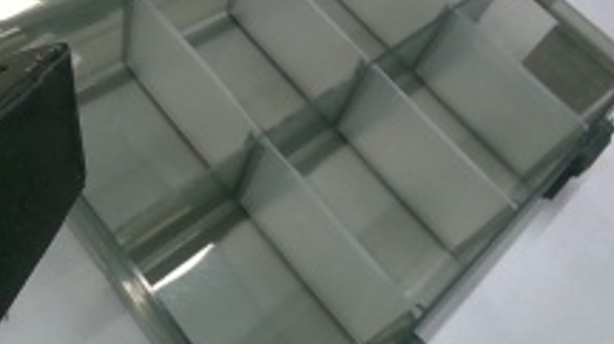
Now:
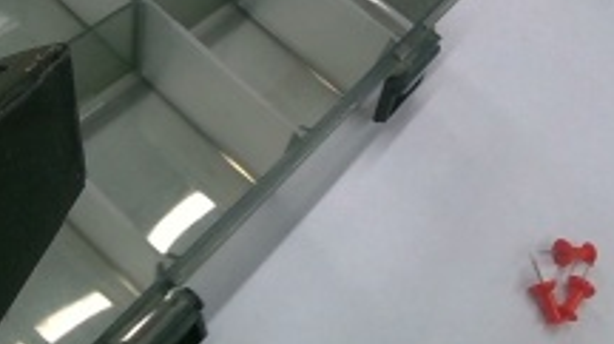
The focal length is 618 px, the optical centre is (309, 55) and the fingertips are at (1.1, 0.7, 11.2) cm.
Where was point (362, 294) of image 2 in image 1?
out of view
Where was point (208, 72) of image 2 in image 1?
[423, 137]
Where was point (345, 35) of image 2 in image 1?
[529, 116]
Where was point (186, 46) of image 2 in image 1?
[405, 112]
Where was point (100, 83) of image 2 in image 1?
[308, 134]
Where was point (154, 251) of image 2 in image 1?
[402, 300]
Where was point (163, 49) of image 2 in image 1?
[373, 111]
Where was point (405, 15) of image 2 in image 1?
[563, 99]
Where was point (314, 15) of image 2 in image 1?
[496, 93]
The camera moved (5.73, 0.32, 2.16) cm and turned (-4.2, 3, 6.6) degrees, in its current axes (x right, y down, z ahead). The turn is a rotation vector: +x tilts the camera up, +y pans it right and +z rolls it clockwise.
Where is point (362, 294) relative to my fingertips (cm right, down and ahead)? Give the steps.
In image 1: out of view, so can't triangulate
Estimated depth ≈ 18.9 cm
Right of the camera = (x − centre x) × depth / focal length = (362 − 309) × 18.9 / 618 = 1.6 cm
Down from the camera = (y − centre y) × depth / focal length = (294 − 55) × 18.9 / 618 = 7.3 cm
Offset = (right, down, depth) − fingertips = (1.6, 7.3, 18.9) − (1.1, 0.7, 11.2) = (0.5, 6.6, 7.7) cm
Between the fingers? no
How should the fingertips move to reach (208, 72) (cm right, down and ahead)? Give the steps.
In image 1: (423, 137)
Lens distortion: small
Corrected for the turn = (423, 137) rotated by (4.2, -3, -6.6) degrees = (395, 79)
Disparity in x = 395 − 208 = 187 px
Pixels from centre = 395 − 309 = 86 px
Depth = (focal length × move right − pixels from centre × move ahead) / disparity = (618 × 5.73 − 86 × 2.16) / 187 = (3541.14 − 185.76) / 187 = 3355.38 / 187 = 17.9 cm
Right of the camera = (x − centre x) × depth / focal length = (208 − 309) × 17.9 / 618 = -2.9 cm
Down from the camera = (y − centre y) × depth / focal length = (72 − 55) × 17.9 / 618 = 0.5 cm
Offset = (right, down, depth) − fingertips = (-2.9, 0.5, 17.9) − (1.1, 0.7, 11.2) = (-4.0, -0.2, 6.7) cm
Between the fingers? no
